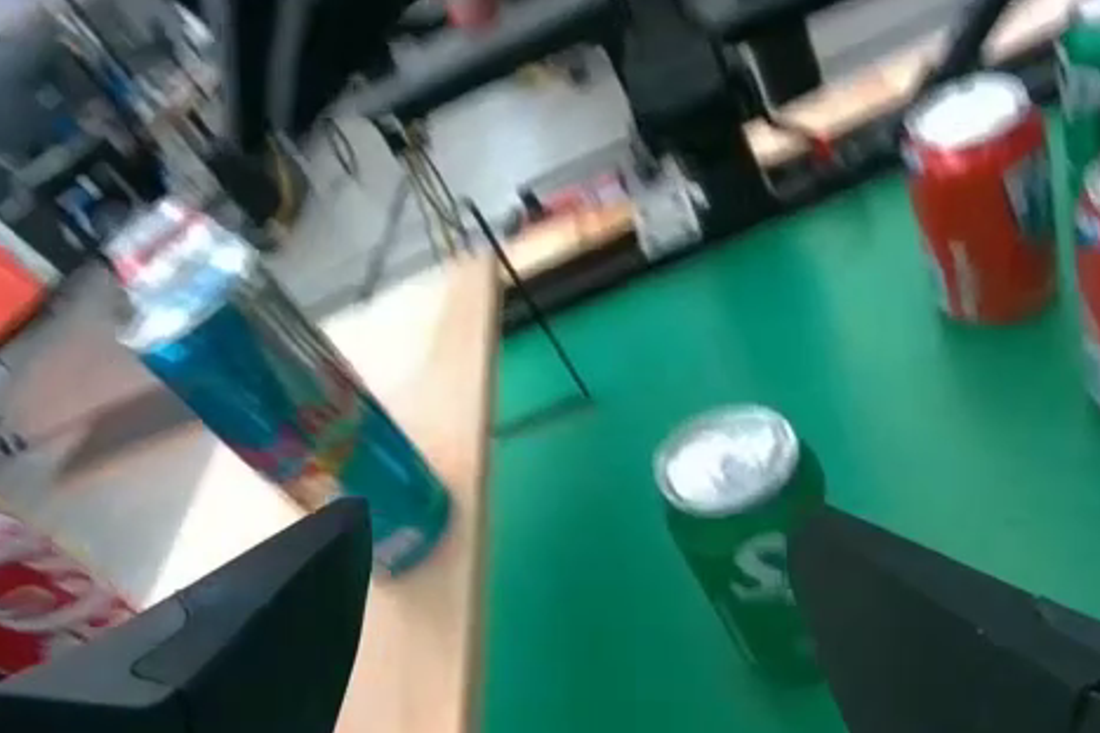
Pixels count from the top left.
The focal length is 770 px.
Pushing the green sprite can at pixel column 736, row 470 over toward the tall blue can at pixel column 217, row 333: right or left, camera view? left
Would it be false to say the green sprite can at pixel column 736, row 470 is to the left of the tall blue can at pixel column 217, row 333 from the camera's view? yes
